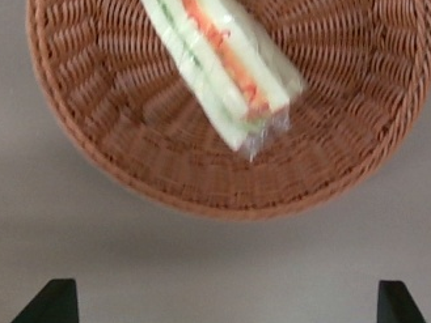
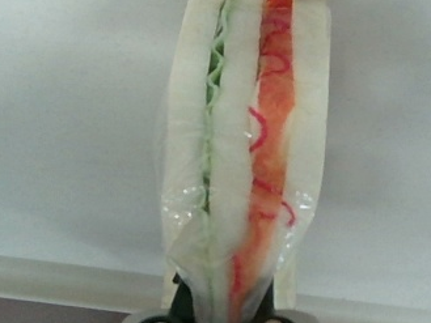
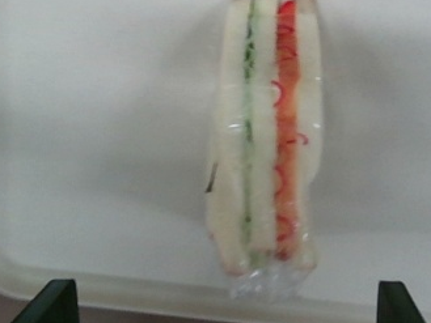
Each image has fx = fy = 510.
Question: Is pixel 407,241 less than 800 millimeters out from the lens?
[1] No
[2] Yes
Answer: 2

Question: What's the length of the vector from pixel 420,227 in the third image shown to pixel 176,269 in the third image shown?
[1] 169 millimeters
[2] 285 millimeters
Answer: 1

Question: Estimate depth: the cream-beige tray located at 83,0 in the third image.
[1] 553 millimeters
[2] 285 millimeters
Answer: 2

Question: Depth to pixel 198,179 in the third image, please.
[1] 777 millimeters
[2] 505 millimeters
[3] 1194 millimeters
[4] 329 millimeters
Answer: 4

